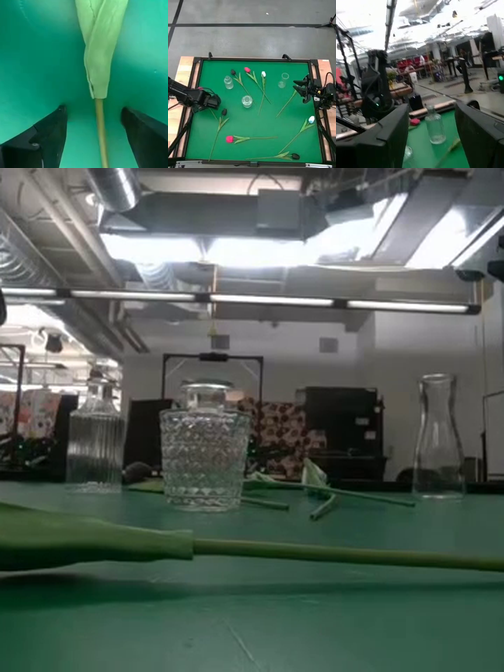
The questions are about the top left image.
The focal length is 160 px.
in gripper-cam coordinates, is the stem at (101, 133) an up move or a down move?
down
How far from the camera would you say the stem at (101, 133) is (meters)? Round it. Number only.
0.11
